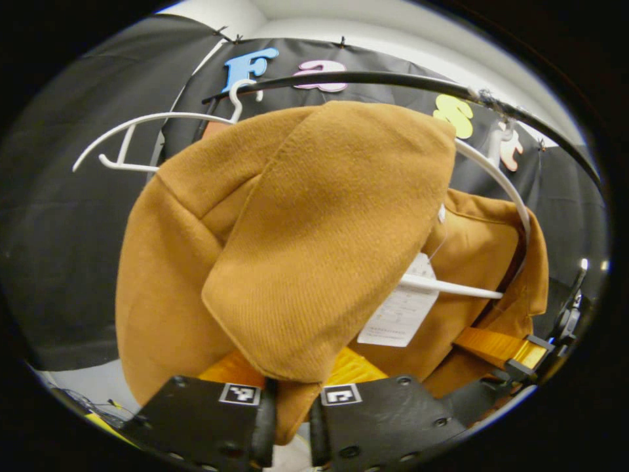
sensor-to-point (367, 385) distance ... 6.0 centimeters
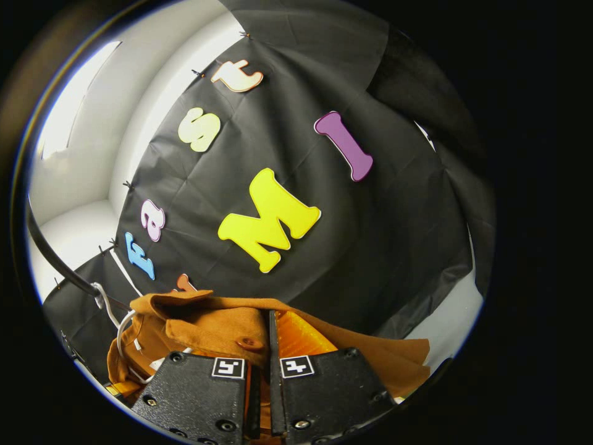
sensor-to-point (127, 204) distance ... 62.9 centimeters
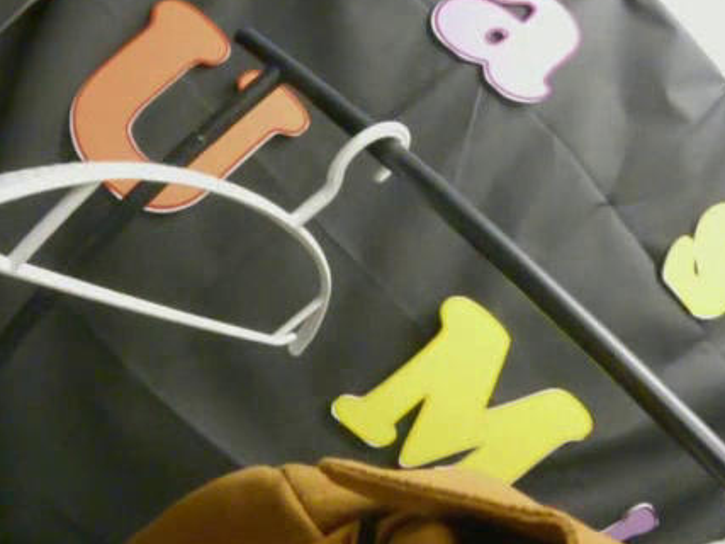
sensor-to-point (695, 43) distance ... 80.0 centimeters
